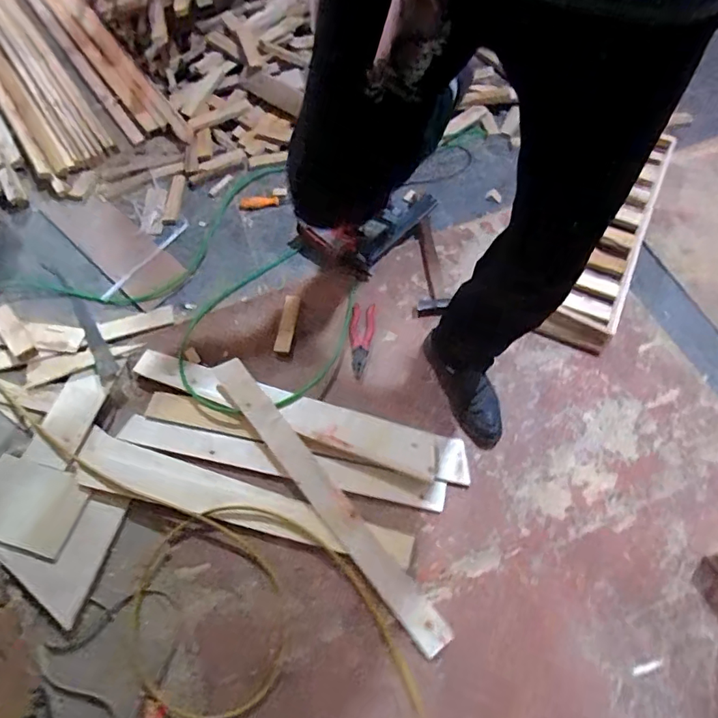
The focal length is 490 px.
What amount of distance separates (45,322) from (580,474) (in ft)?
4.218

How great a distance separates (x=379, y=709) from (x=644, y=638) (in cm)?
49.2

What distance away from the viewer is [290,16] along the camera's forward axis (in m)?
1.536

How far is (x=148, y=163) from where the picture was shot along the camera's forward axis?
1.389m

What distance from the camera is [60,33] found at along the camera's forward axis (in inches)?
63.86

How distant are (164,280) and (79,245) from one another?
25.3 centimetres

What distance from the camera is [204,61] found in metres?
1.493

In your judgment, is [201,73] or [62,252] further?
[201,73]

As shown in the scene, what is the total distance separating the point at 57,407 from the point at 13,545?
28.9 cm

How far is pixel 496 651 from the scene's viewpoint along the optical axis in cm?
86.5

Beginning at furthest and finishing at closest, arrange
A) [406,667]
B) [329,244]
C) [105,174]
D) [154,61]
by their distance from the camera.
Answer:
1. [154,61]
2. [105,174]
3. [329,244]
4. [406,667]

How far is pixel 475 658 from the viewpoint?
0.864m

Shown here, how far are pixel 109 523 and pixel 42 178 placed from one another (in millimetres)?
992

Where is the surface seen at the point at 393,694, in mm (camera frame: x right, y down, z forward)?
(60, 585, 844)

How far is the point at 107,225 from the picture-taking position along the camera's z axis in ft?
4.230

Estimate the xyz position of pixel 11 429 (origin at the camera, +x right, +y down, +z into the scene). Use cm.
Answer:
(-78.7, 16.0, 109.8)

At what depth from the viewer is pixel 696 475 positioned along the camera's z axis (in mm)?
989

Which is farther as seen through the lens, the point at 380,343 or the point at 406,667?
the point at 380,343

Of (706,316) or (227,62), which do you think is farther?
(227,62)

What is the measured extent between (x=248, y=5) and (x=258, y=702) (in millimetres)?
1847

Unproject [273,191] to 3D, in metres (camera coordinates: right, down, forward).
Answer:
(-0.240, -0.473, 1.367)

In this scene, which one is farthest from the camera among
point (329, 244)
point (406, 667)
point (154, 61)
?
point (154, 61)

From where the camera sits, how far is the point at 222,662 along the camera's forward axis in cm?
87.5
